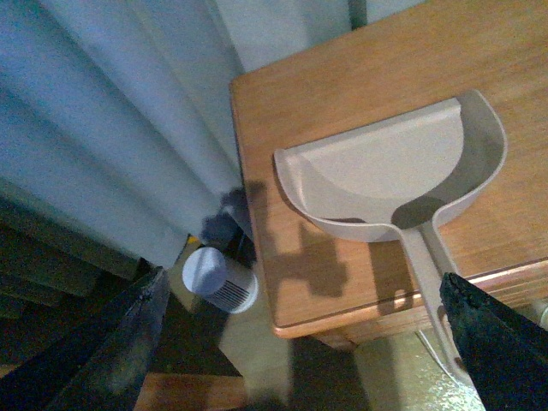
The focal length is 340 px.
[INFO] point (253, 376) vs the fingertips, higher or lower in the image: Lower.
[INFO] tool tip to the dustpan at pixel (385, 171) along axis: 285 mm.
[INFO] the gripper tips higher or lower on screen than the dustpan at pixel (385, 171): Lower.
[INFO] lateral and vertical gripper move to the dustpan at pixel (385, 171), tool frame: Right 121 mm; down 88 mm.
